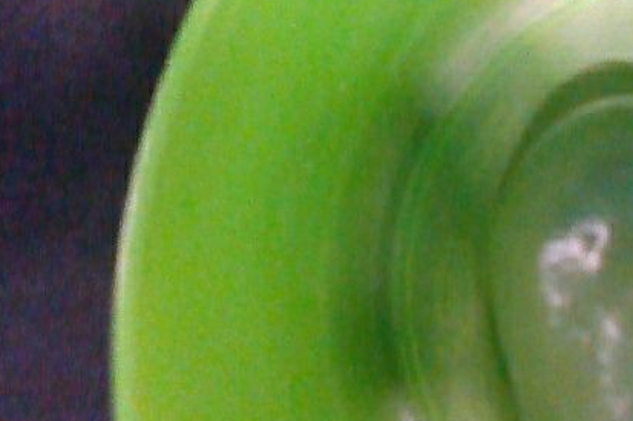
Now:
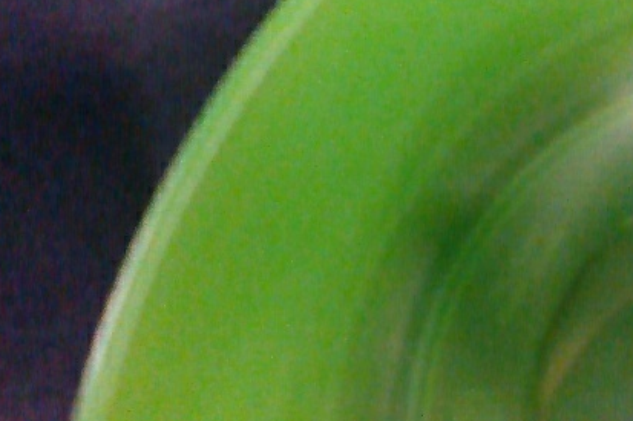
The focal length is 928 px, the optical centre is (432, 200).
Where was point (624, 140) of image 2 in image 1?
[574, 23]
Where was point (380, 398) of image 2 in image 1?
[370, 247]
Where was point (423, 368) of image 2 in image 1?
[406, 223]
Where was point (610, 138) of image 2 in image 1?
[562, 22]
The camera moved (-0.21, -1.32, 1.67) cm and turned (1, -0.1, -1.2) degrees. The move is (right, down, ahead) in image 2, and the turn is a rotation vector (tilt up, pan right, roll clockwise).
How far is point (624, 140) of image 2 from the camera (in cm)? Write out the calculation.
Same point in image 1: (574, 23)
Lens distortion: small
With the camera's turn undone = (574, 23) rotated by (-1, 0.1, 1.2) degrees = (579, 43)
Disparity in y = 43 - 140 = -97 px
Pixels from centre = 43 - 200 = -157 px
Depth = (focal length * move down - pixels from centre * move ahead) / disparity = (928 * (-1.32) - (-157) * 1.67) / (-97) = (-1224.96 - (-262.19)) / (-97) = -962.77 / (-97) = 9.9 cm
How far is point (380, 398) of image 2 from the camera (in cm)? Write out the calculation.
Same point in image 1: (370, 247)
Lens distortion: small
With the camera's turn undone = (370, 247) rotated by (-1, 0.1, 1.2) degrees = (370, 262)
Disparity in y = 262 - 398 = -136 px
Pixels from centre = 262 - 200 = 62 px
Depth = (focal length * move down - pixels from centre * move ahead) / disparity = (928 * (-1.32) - 62 * 1.67) / (-136) = (-1224.96 - 103.54) / (-136) = -1328.5 / (-136) = 9.8 cm
